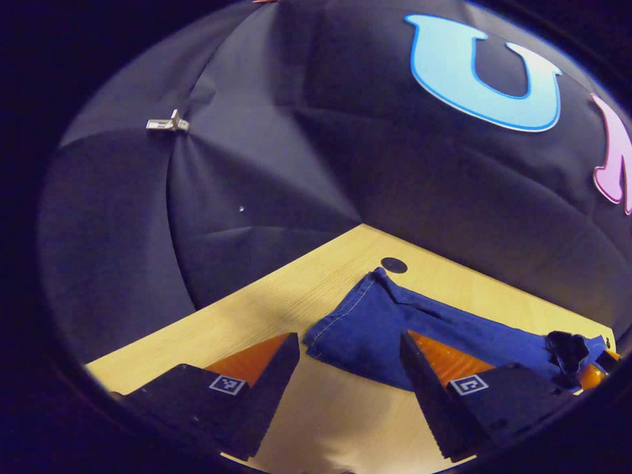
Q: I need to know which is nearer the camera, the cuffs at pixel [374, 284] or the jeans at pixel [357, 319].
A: The closer one is the jeans.
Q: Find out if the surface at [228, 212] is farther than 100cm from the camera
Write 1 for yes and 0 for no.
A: 0
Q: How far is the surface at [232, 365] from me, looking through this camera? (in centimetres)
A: Roughly 9.2cm from the viewpoint.
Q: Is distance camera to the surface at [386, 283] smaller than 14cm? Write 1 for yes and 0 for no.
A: 0
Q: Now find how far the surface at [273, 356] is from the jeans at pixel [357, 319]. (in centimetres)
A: It's about 16.0cm.
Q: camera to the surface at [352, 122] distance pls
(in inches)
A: Roughly 12.4in.
